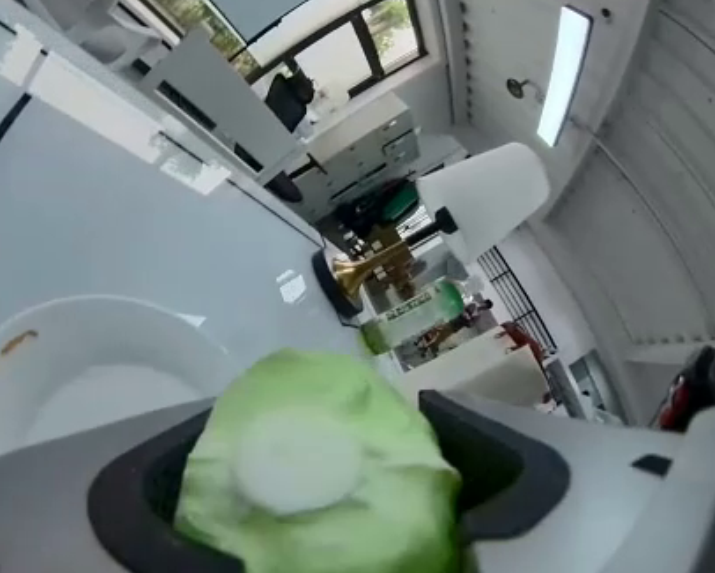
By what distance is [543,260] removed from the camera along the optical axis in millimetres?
6305

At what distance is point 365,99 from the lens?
2550 millimetres

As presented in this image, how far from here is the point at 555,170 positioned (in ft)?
7.37

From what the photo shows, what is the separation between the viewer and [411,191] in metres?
3.78

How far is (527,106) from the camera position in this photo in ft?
6.84

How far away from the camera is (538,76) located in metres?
1.69

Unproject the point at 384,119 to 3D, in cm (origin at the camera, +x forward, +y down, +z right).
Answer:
(244.9, -171.7, 31.5)

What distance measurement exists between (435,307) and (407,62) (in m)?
3.31

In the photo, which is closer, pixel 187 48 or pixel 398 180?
pixel 187 48

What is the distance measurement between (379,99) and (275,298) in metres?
3.03

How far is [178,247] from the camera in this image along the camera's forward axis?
158 millimetres

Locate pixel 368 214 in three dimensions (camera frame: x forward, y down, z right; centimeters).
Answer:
(379.0, -105.2, 17.8)

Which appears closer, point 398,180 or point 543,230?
point 543,230

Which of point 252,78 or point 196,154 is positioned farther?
point 252,78

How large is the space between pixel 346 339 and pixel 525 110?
305.4 centimetres

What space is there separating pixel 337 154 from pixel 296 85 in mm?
991

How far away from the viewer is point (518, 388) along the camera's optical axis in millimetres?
307
